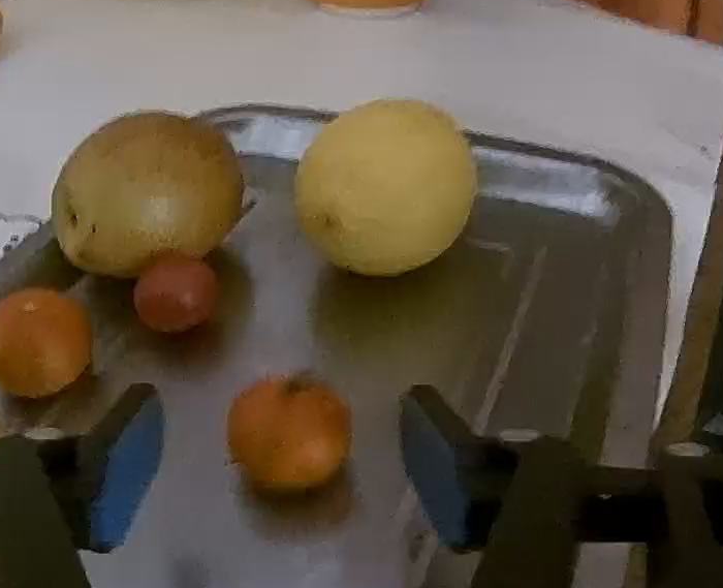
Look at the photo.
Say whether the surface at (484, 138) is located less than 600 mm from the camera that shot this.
Yes
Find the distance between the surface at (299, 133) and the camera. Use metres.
~0.32 m
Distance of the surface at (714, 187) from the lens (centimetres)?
~32 cm
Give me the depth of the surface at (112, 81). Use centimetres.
~38 cm
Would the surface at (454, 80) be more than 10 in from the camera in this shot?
Yes
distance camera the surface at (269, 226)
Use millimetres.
~279 mm
